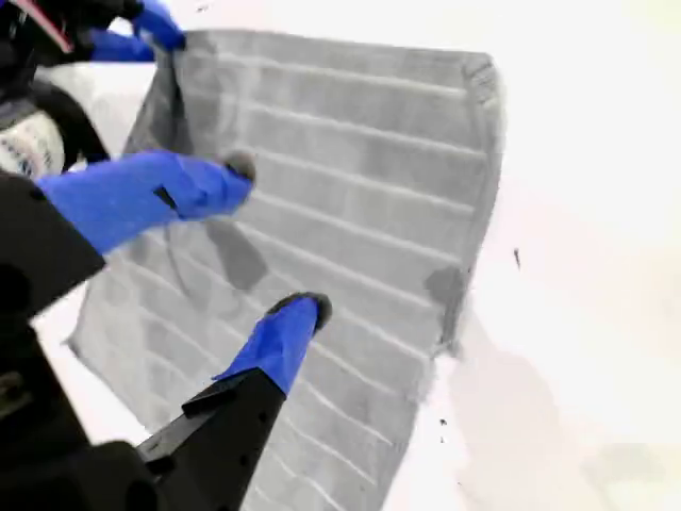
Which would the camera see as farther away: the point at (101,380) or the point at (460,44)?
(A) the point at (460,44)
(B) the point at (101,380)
B
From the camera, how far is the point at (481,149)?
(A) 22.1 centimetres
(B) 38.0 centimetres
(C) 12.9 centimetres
A
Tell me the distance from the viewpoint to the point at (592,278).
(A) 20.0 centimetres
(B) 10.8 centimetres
A
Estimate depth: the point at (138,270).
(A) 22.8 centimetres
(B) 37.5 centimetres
B
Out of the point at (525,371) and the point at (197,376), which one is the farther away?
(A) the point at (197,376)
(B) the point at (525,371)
A
